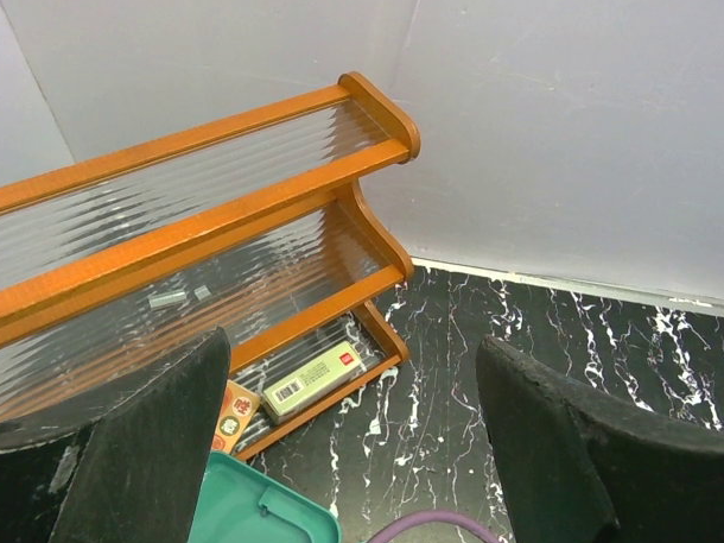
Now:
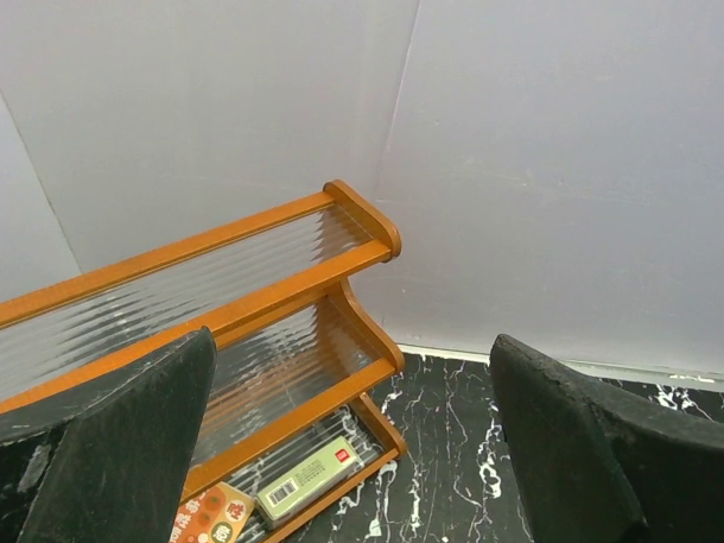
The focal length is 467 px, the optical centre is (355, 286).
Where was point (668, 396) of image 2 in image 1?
[666, 317]
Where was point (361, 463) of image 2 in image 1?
[363, 368]
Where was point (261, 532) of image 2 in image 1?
[267, 427]
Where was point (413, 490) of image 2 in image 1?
[413, 394]
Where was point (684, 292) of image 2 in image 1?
[699, 214]
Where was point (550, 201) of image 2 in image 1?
[576, 109]
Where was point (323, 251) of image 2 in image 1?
[335, 149]
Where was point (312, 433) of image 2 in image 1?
[316, 337]
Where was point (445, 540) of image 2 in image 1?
[441, 439]
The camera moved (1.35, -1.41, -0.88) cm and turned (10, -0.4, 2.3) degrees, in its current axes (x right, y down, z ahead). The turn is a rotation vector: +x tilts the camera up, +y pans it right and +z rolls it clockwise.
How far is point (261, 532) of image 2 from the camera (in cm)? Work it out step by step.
Same point in image 1: (267, 427)
Lens distortion: small
Corrected for the turn = (267, 427) rotated by (-10, 0.4, -2.3) degrees = (272, 525)
Parallax in x = 272 - 261 = 11 px
Pixels from centre = 272 - 355 = -83 px
Depth = (focal length * move right - pixels from centre * move ahead) / parallax = (467 * 1.35 - (-83) * (-0.88)) / 11 = (630.45 - 73.04) / 11 = 557.41 / 11 = 50.7 cm
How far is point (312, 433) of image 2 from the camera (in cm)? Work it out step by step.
Same point in image 1: (316, 337)
Lens distortion: small
Corrected for the turn = (316, 337) rotated by (-10, 0.4, -2.3) degrees = (322, 423)
Parallax in x = 322 - 312 = 10 px
Pixels from centre = 322 - 355 = -33 px
Depth = (focal length * move right - pixels from centre * move ahead) / parallax = (467 * 1.35 - (-33) * (-0.88)) / 10 = (630.45 - 29.04) / 10 = 601.41 / 10 = 60.1 cm
